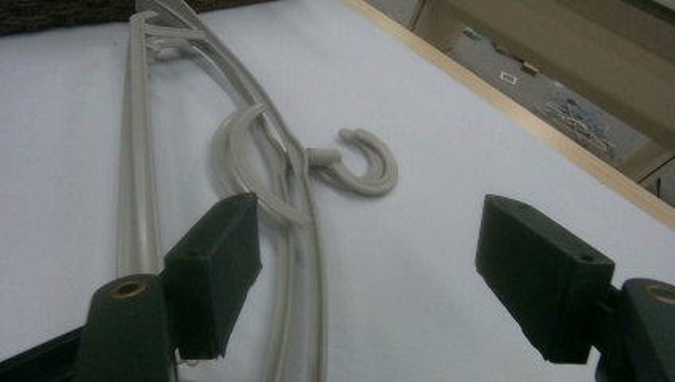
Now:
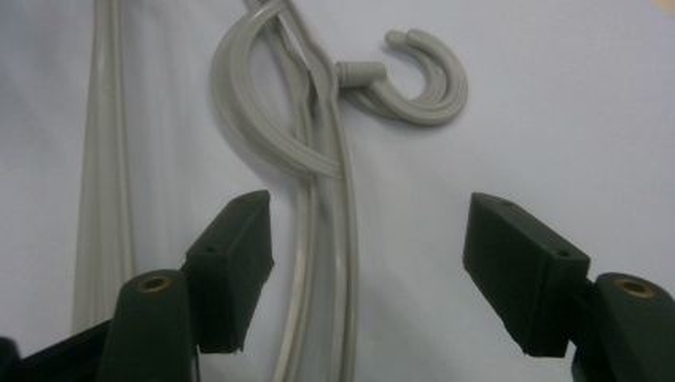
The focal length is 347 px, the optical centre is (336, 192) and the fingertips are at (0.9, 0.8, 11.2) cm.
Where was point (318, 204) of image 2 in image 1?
[294, 248]
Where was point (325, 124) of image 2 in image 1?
[299, 190]
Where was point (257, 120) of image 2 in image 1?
[248, 185]
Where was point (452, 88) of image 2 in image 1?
[387, 170]
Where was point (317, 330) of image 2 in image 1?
[296, 345]
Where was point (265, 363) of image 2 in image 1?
[254, 376]
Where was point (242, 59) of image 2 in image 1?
[240, 139]
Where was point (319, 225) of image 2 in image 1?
[295, 266]
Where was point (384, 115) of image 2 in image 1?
[340, 187]
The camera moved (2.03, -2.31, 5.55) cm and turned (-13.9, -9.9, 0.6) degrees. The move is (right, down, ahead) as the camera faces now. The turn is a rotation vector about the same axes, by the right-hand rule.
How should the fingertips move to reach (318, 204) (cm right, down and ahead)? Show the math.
Match in image 1: (294, 248)
Lens distortion: small
Corrected for the turn = (294, 248) rotated by (13.9, 9.9, -0.6) degrees = (355, 163)
Disparity in y = 163 - 204 = -41 px
Pixels from centre = 163 - 192 = -29 px
Depth = (focal length × move down - pixels from centre × move ahead) / disparity = (347 × (-2.31) - (-29) × 5.55) / (-41) = (-801.57 - (-160.95)) / (-41) = -640.62 / (-41) = 15.6 cm
Right of the camera = (x - centre x) × depth / focal length = (318 - 336) × 15.6 / 347 = -0.8 cm
Down from the camera = (y - centre y) × depth / focal length = (204 - 192) × 15.6 / 347 = 0.5 cm
From the fingertips = (right, down, depth) - fingertips = (-0.8, 0.5, 15.6) - (0.9, 0.8, 11.2) = (-1.7, -0.3, 4.4) cm
Is that point where the fingertips would close? no
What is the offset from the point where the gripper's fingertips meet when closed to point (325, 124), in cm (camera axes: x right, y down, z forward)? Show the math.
Match in image 1: (299, 190)
Lens distortion: small
Corrected for the turn = (299, 190) rotated by (13.9, 9.9, -0.6) degrees = (359, 104)
Disparity in x = 359 - 325 = 34 px
Pixels from centre = 359 - 336 = 23 px
Depth = (focal length × move right - pixels from centre × move ahead) / disparity = (347 × 2.03 - 23 × 5.55) / 34 = (704.41 - 127.65) / 34 = 576.76 / 34 = 17.0 cm
Right of the camera = (x - centre x) × depth / focal length = (325 - 336) × 17.0 / 347 = -0.5 cm
Down from the camera = (y - centre y) × depth / focal length = (124 - 192) × 17.0 / 347 = -3.3 cm
From the fingertips = (right, down, depth) - fingertips = (-0.5, -3.3, 17.0) - (0.9, 0.8, 11.2) = (-1.4, -4.1, 5.8) cm
Is that point where the fingertips would close? no
